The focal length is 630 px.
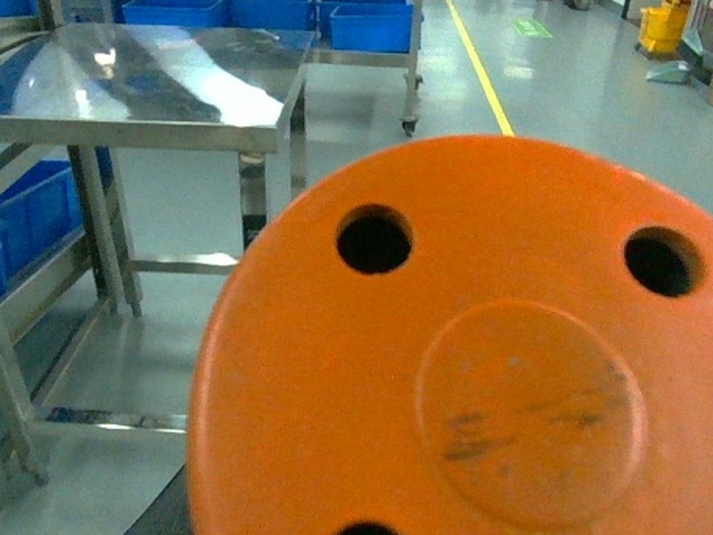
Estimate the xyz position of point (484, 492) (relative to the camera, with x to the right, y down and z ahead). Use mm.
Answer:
(13, 23, 65)

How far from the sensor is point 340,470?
0.066m

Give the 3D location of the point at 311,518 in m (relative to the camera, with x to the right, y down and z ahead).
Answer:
(-0.005, 0.025, 0.063)

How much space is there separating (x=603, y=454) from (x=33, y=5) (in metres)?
1.595

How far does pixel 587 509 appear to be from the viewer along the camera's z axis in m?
0.064

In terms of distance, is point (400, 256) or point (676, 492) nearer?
point (676, 492)

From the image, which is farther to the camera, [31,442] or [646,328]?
[31,442]

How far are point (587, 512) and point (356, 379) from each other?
1.05 inches

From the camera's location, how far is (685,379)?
70 millimetres

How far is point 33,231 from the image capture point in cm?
147.8

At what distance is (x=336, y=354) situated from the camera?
0.235ft

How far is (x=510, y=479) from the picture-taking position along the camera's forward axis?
0.065 meters

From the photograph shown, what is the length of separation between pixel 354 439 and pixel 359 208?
0.030 meters

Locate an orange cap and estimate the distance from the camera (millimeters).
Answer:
(531, 392), 69 millimeters

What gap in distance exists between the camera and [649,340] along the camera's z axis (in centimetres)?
7.2

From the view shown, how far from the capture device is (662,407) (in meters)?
0.069

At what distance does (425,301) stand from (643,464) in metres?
0.028

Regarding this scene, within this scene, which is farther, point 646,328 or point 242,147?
point 242,147
